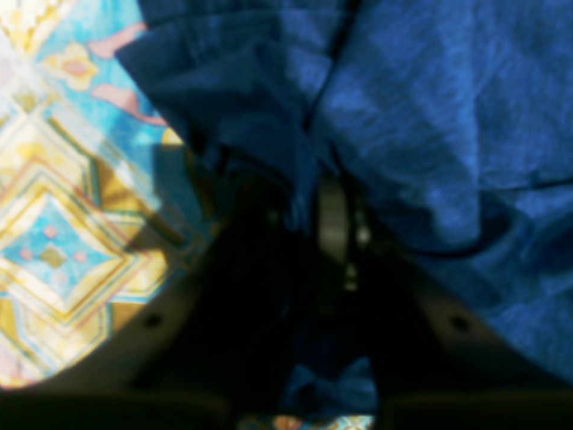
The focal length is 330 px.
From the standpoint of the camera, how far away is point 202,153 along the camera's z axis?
0.338ft

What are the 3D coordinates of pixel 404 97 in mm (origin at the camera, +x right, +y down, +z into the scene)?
(35, -35, 93)

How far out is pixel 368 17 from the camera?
0.294 feet

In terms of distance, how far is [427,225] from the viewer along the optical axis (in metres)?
0.104

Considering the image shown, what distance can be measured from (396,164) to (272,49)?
5.0cm

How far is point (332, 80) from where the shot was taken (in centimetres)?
9.5

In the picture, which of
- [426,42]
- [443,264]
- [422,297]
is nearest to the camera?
[422,297]

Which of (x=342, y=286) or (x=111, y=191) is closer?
(x=342, y=286)

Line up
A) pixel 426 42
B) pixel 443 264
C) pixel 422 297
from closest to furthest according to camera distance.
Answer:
pixel 422 297
pixel 426 42
pixel 443 264

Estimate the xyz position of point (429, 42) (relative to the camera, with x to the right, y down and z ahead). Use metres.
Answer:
(0.040, -0.048, 0.088)

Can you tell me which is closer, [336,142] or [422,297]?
[422,297]

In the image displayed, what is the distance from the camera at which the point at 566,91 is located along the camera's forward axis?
3.60 inches

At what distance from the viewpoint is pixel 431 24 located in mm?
87

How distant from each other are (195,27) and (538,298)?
14.8 centimetres

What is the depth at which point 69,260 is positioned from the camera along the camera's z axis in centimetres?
12.8

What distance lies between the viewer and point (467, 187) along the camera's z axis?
99 mm

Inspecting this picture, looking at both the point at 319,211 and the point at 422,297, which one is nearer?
the point at 422,297

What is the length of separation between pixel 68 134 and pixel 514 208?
0.150 metres

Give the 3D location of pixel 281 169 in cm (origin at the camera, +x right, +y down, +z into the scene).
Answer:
(-0.1, -1.4, 9.9)

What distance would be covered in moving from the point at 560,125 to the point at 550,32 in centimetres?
2.8

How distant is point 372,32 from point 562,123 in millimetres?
66

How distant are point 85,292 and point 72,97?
0.237 feet

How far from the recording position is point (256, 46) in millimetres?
95
